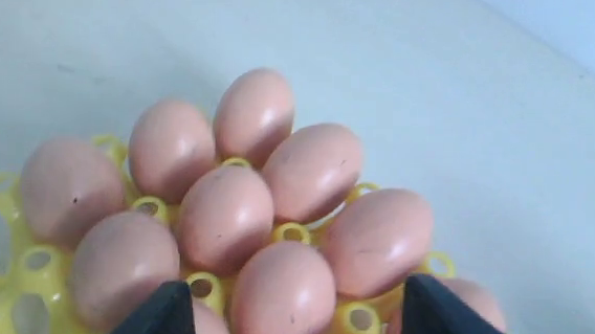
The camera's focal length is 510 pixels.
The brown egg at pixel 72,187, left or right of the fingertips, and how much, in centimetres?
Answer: 9.1 centimeters to the left
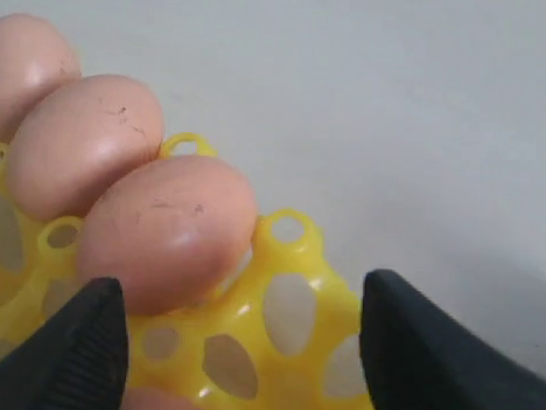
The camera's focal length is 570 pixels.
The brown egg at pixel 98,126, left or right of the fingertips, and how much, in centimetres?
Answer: 4.2 centimeters to the left
